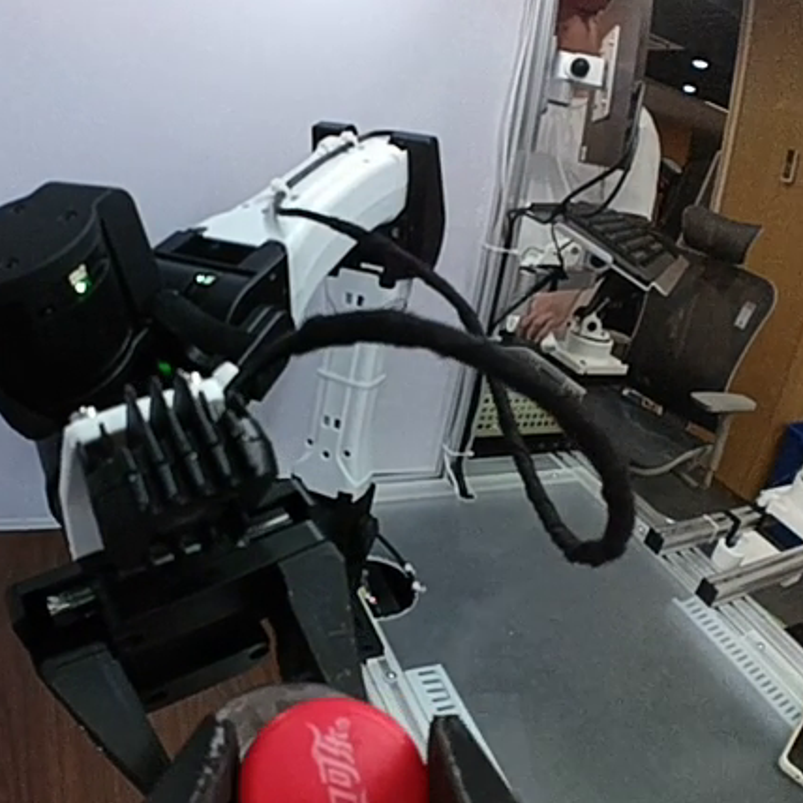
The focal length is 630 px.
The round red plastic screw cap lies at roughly 3 inches from the camera.
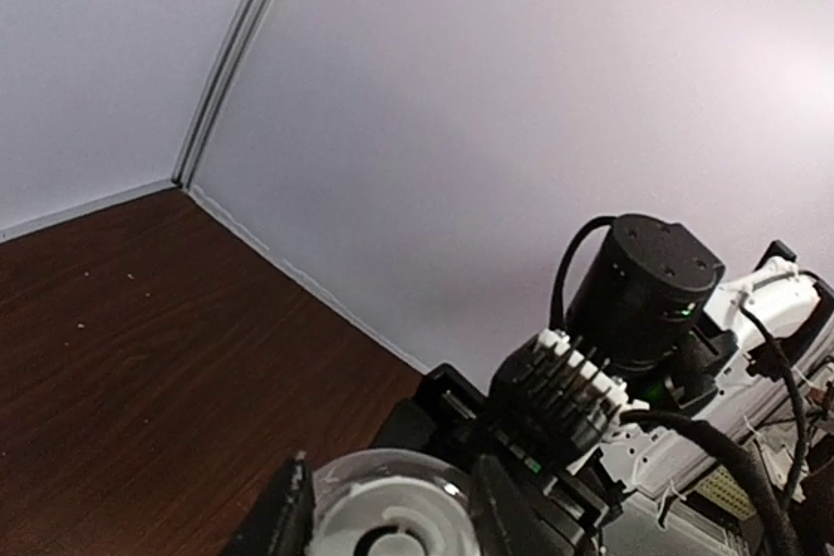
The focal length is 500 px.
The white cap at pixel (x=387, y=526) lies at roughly 3 inches from the camera.
